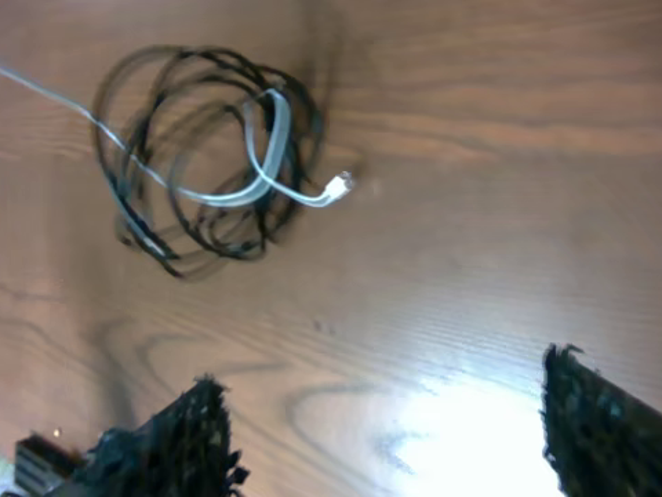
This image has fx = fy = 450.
Looking at the image, is the black coil at (231, 234) situated on the gripper's left or right?
left
What forward advance puts the fingertips level with the black coil at (231, 234) (centimeters)?
32
